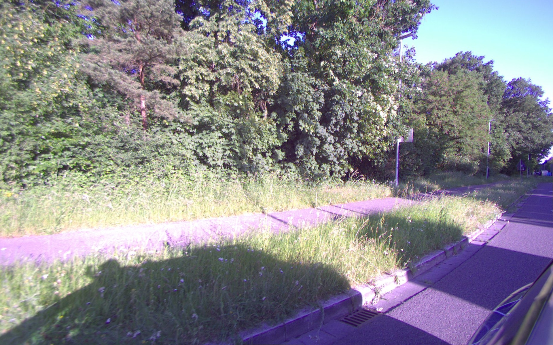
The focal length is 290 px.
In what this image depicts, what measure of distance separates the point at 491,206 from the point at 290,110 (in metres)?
8.10

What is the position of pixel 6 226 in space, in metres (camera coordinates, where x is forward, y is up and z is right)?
(5.24, -1.01, -4.88)

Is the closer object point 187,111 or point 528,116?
point 187,111

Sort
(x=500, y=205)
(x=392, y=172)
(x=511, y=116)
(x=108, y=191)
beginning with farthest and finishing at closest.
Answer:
(x=511, y=116) → (x=392, y=172) → (x=500, y=205) → (x=108, y=191)

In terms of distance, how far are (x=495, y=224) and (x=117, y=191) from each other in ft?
35.2

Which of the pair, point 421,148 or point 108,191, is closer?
point 108,191

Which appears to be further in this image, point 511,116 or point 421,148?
point 511,116

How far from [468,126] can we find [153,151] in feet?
136

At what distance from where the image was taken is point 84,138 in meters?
8.47

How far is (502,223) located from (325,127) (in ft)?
25.4

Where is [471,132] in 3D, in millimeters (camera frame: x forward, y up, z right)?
(34905, 4296, 24230)

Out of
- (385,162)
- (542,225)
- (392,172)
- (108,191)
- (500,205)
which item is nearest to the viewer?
(108,191)

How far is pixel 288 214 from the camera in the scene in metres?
8.23

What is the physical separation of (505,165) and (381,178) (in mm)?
44708

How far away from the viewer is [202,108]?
12.4m

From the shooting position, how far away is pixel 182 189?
8.77 metres

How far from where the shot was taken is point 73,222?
575 centimetres

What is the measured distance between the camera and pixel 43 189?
7355 millimetres

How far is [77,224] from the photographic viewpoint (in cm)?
573

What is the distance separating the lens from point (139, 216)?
22.1ft

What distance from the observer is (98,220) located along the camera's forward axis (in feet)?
19.9

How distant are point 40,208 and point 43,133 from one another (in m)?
2.13

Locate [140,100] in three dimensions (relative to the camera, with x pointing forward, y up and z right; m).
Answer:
(9.84, 2.27, -4.56)
